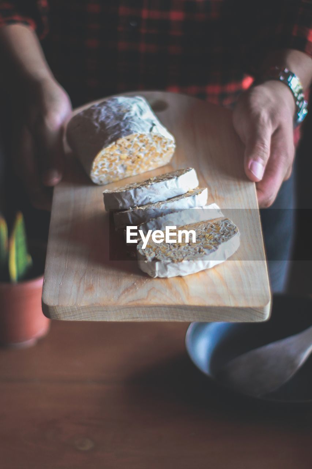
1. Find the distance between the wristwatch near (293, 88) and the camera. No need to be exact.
I'd say 72 centimeters.
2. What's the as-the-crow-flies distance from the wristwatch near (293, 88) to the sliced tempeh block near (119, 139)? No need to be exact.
Estimated: 19 centimeters.
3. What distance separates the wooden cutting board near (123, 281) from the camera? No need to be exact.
I'd estimate 58 centimeters.
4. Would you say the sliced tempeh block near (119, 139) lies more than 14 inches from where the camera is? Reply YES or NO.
YES
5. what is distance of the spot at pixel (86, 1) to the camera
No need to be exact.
I'd say 76 centimeters.
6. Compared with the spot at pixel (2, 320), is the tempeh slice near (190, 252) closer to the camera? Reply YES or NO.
YES
